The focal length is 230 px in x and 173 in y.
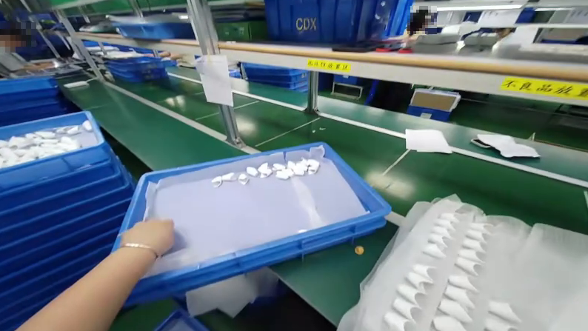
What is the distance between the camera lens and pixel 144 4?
67.13 inches

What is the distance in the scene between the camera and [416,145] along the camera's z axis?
98.3 centimetres

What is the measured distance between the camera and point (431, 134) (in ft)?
3.43

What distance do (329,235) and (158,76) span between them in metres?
2.44

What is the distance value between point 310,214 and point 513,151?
934 mm

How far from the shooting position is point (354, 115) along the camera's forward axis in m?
2.79

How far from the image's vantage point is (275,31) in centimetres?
69.5

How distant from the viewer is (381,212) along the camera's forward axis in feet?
1.73

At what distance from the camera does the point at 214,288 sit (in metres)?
0.90

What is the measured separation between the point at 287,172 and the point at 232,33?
74.0 cm

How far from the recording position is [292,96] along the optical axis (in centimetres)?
179.9

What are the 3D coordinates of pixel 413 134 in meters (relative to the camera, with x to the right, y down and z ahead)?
(0.561, -0.201, 1.053)

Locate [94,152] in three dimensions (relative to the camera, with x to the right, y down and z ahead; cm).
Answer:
(-53.8, -5.2, 63.7)

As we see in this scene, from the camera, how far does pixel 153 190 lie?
0.68 meters

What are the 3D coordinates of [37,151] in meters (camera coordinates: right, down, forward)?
(-0.765, -0.064, 0.704)
